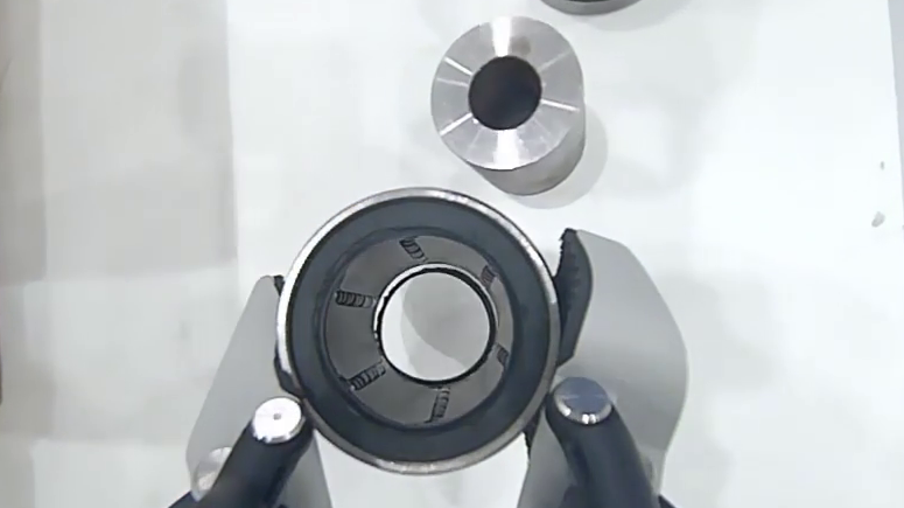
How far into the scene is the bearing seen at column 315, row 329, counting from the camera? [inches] about 3.9 in
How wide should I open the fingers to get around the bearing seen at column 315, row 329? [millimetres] about 48 mm
